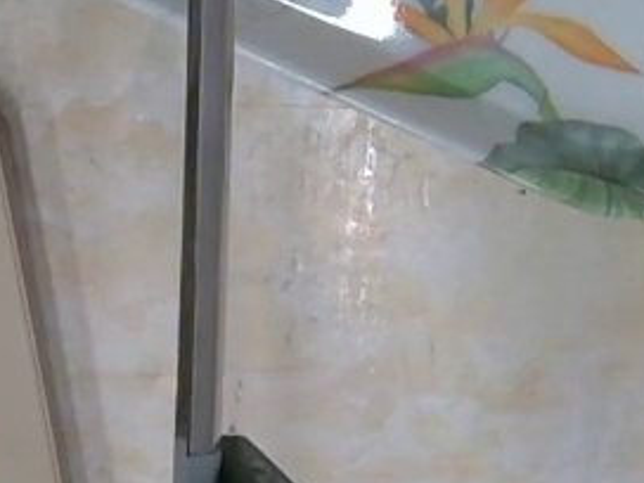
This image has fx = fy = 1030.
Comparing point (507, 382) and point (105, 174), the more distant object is point (507, 382).
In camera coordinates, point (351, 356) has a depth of 278 millimetres.
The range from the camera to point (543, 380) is 291 millimetres.
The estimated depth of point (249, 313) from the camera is 267 millimetres.
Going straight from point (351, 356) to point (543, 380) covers 53 millimetres.
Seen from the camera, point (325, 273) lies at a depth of 267 millimetres.
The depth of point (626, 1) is 248 millimetres.
